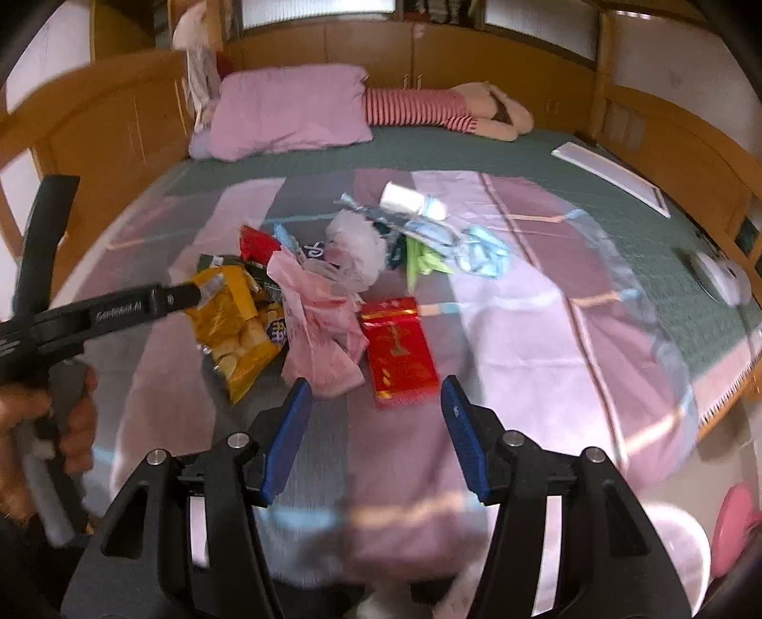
1. To get to the pink pillow @ <285, 114>, which way along the depth axis does the red packet move, closer to the camera or farther from it?
farther
2. To place the pink pillow @ <285, 114> at the white bottle, which direction across the image would it travel, left or right?
right
3. Moving the red packet toward the white bottle: up or down, as seen in the picture?
up
4. If the robot picked up the white bottle, would it need to carry it left or right to reach the chip bag @ <238, 324>?
left
